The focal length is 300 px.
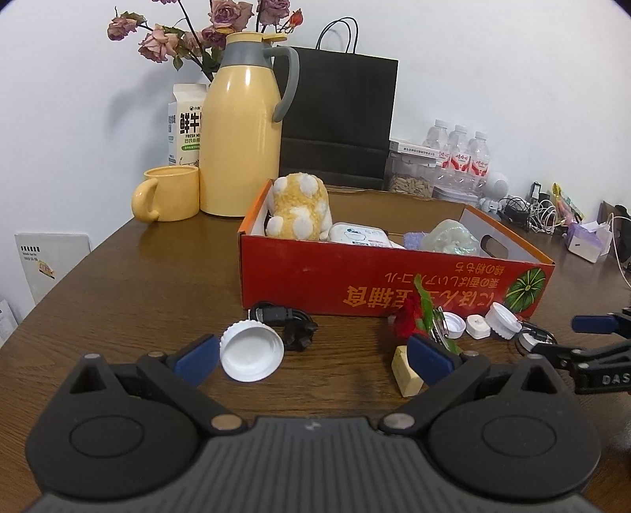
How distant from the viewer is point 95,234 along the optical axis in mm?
709

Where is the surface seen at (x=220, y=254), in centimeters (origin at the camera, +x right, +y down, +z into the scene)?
(-11.3, -1.1, 34.6)

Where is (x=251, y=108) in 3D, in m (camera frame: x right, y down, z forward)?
(-0.095, -0.234, 0.395)

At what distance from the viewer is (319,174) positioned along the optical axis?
0.587 meters

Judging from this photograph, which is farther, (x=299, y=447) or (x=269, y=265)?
(x=269, y=265)

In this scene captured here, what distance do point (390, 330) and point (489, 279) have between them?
0.108 metres

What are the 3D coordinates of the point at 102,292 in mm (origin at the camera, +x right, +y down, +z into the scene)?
(-216, 29, 245)

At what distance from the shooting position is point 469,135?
0.666 metres

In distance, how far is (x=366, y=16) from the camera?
520mm

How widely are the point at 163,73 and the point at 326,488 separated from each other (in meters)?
0.810

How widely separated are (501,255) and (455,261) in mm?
175

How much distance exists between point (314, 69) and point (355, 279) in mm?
483

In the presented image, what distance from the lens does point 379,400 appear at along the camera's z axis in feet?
0.583

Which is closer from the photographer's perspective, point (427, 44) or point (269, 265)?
point (269, 265)

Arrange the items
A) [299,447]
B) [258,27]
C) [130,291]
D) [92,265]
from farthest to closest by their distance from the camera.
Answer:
[258,27] → [92,265] → [130,291] → [299,447]

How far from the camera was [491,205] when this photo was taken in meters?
0.709

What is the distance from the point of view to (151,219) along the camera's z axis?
40.4 cm

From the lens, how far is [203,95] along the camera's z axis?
464 mm

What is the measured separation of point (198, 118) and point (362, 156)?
0.334 m

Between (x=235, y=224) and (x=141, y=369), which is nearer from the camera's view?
(x=141, y=369)

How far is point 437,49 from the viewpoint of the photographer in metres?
0.559

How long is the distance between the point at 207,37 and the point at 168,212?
316 millimetres

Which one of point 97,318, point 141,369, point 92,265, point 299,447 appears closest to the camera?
point 299,447
